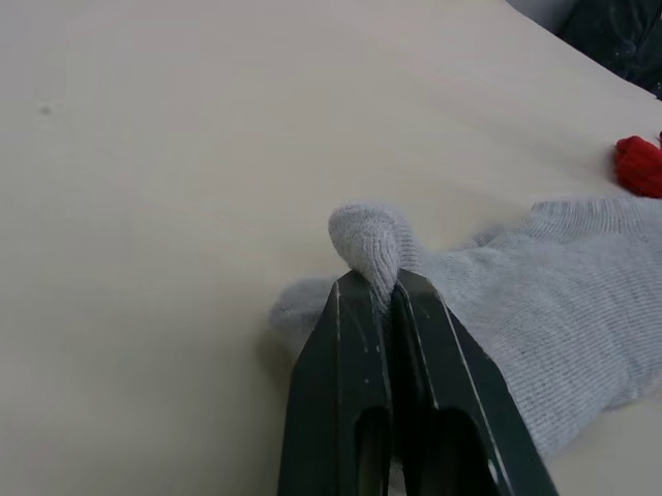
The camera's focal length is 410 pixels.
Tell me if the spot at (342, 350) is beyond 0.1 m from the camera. No
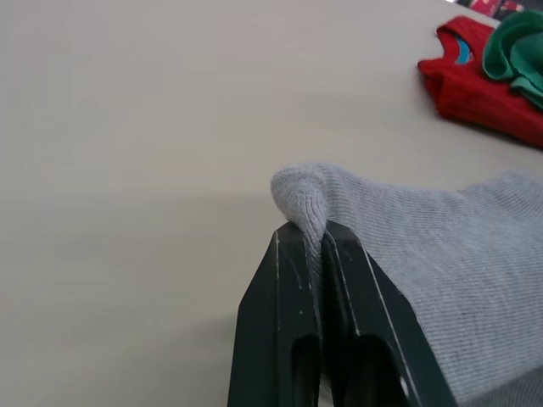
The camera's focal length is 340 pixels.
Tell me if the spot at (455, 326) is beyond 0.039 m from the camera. Yes
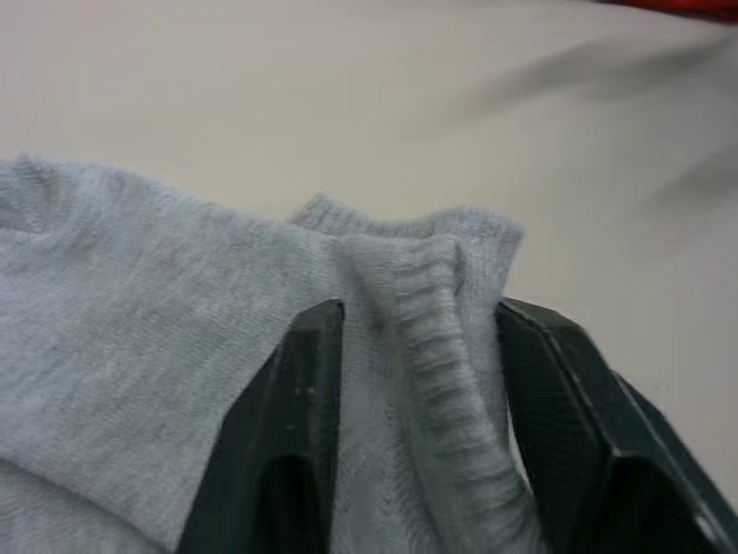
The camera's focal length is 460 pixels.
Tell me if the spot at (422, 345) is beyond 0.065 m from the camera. Yes
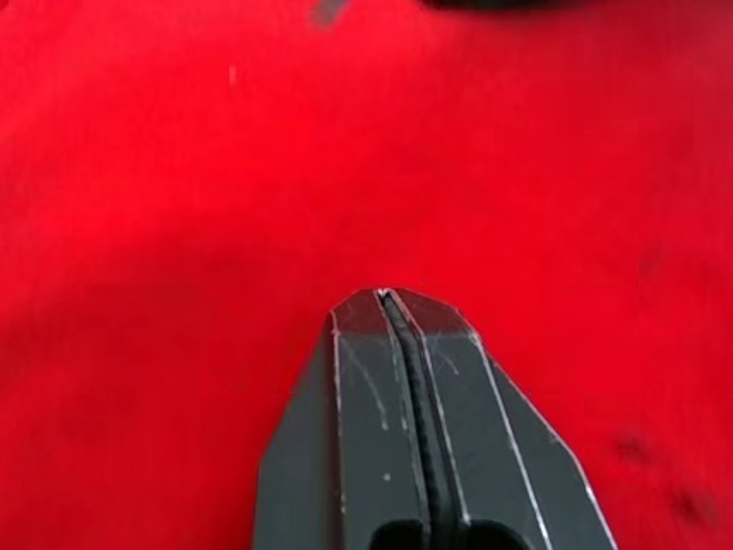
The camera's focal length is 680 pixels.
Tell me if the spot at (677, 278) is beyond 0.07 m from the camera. Yes
